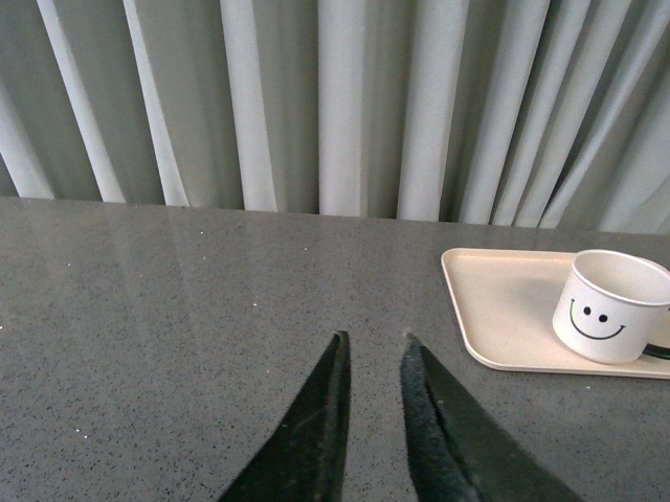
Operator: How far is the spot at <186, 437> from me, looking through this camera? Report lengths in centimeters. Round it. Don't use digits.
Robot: Thirty-five centimetres.
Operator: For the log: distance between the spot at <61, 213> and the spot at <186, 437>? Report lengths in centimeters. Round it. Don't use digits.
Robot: Fifty-four centimetres.
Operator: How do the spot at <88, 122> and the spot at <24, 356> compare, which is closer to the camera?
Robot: The spot at <24, 356>.
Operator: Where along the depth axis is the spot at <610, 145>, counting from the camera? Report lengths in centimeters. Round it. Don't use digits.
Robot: Sixty-two centimetres.
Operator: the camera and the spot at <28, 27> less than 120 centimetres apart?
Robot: Yes.
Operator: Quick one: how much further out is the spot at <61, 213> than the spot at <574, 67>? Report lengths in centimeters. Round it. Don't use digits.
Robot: Sixteen centimetres.
